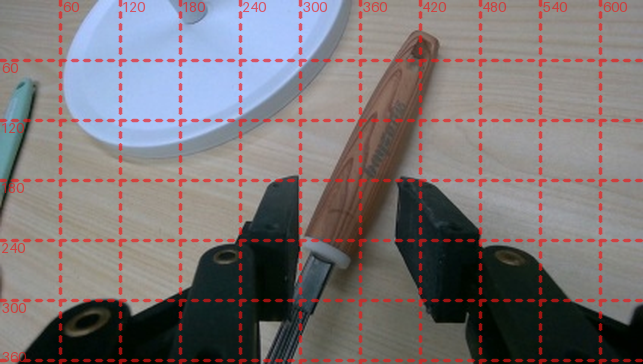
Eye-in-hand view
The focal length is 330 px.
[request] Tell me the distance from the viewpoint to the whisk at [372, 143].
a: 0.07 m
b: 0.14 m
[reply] b
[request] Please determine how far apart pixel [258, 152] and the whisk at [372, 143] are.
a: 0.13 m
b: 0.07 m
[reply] b
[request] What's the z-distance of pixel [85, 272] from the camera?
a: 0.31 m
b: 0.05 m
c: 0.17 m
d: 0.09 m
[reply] c
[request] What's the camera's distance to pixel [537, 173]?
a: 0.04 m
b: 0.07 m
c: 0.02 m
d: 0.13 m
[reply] d
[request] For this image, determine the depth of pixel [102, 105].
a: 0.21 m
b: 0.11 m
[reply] a
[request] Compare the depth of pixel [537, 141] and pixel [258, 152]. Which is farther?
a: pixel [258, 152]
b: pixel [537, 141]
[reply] a
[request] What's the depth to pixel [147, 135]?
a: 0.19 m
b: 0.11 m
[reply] a
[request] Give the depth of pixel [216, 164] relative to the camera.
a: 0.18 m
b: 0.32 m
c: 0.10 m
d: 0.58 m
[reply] a
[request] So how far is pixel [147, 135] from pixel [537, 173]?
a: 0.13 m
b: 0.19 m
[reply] b
